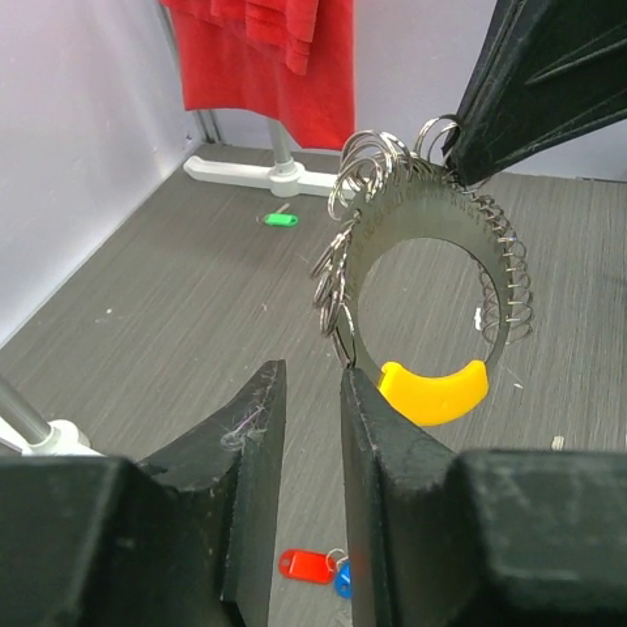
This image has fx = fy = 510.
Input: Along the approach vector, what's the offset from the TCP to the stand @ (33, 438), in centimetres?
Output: 13.0 cm
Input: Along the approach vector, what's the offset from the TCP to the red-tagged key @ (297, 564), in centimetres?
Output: 2.3 cm
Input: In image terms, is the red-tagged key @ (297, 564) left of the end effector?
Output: Yes
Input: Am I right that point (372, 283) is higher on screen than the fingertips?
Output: Yes
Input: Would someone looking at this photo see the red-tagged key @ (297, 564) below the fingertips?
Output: Yes
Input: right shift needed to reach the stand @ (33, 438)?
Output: No
